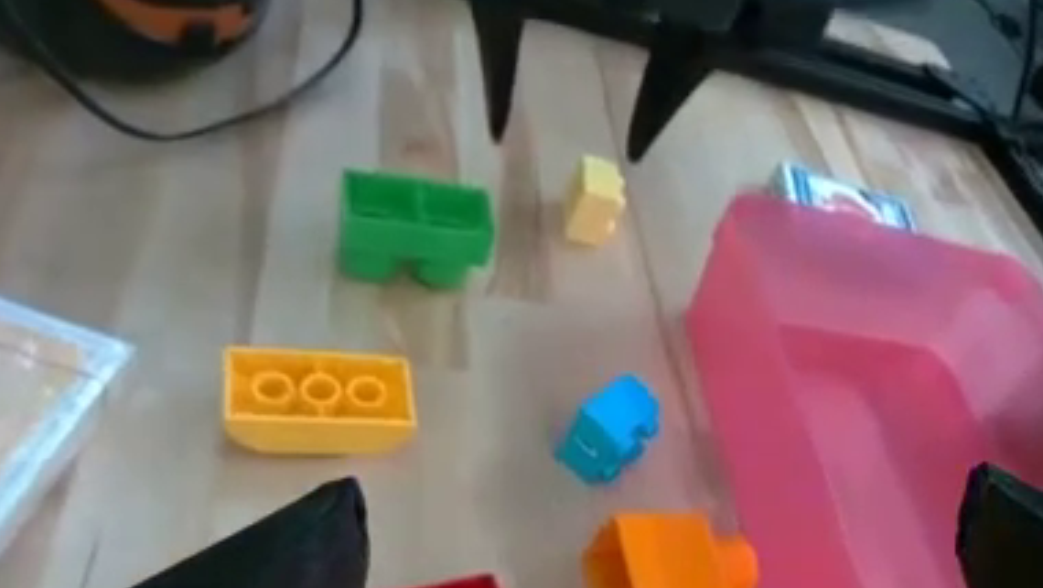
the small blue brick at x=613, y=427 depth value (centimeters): 33.8
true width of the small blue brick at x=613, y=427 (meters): 0.028
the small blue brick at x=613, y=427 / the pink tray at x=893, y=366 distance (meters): 0.211
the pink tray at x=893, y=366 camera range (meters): 0.481
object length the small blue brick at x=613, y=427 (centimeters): 4.2
